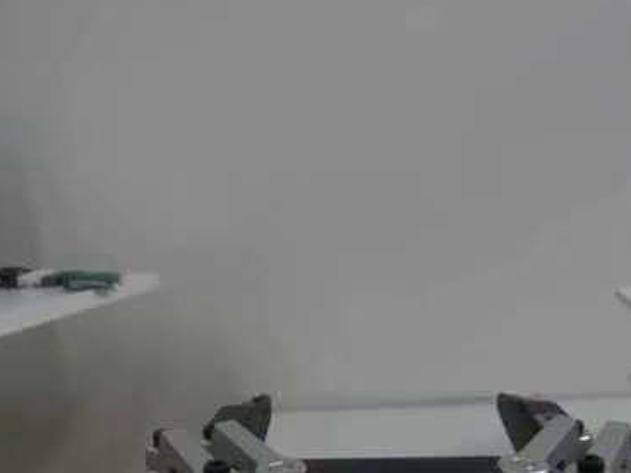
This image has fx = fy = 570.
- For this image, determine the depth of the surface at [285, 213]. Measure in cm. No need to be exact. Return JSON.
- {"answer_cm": 76}
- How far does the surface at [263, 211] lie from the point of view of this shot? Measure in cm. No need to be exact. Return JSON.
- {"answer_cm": 76}
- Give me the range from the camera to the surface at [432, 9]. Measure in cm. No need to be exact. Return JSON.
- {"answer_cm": 70}
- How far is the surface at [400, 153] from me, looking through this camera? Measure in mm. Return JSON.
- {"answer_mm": 719}
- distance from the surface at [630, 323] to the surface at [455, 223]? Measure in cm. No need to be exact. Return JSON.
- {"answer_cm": 25}
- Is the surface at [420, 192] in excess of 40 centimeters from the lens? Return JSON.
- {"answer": true}
